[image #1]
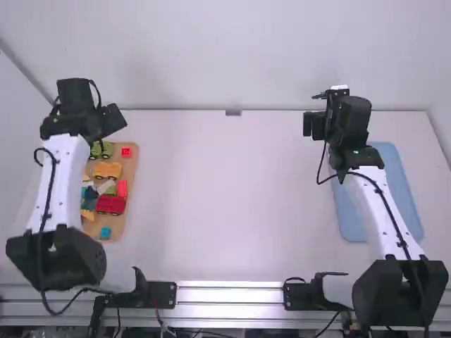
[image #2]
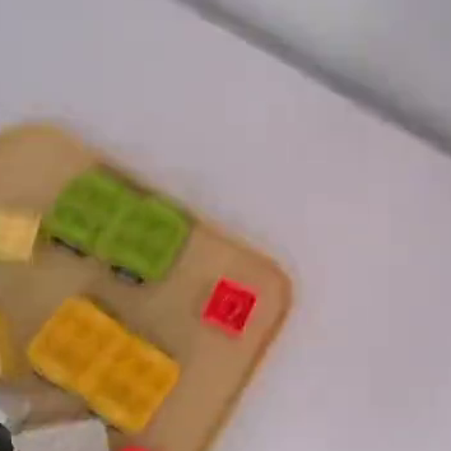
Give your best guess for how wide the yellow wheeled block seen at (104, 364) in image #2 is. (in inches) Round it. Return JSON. {"result_in": 2}
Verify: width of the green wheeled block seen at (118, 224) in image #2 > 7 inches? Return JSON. {"result": false}
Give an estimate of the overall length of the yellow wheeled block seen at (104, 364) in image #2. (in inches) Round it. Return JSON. {"result_in": 4}
